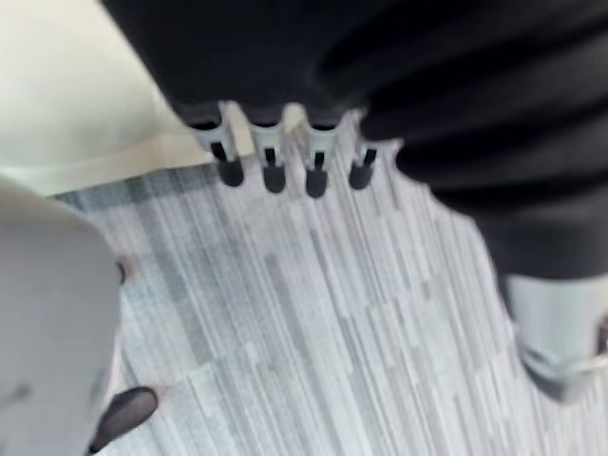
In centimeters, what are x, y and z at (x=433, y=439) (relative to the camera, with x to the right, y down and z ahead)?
(36.8, 61.4, 86.6)

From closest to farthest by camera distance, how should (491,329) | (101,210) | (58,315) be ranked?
(58,315)
(101,210)
(491,329)

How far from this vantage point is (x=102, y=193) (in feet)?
1.60

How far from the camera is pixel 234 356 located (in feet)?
1.92

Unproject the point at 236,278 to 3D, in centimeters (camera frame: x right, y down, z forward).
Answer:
(-15.5, 8.7, 58.6)

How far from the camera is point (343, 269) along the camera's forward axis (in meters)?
0.70

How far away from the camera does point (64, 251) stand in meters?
0.15

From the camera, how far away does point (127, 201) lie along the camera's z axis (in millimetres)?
506

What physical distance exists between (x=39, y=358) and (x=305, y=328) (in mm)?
560

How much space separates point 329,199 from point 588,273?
544 millimetres

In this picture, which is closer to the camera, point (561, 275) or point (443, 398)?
point (561, 275)

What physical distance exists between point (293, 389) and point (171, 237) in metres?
0.42

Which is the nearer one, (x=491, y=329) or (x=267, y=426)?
(x=267, y=426)

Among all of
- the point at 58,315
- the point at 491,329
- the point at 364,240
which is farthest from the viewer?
the point at 491,329

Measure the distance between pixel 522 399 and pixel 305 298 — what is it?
1042 millimetres

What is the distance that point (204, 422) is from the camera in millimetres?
564

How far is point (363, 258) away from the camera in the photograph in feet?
2.39

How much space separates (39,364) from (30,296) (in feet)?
0.10

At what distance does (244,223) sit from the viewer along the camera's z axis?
1.940 ft

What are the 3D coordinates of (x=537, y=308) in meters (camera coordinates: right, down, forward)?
(0.149, 0.048, 0.190)

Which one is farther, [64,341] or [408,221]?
[408,221]

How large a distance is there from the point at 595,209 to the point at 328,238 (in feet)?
1.82

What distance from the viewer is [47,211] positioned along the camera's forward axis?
0.16 m
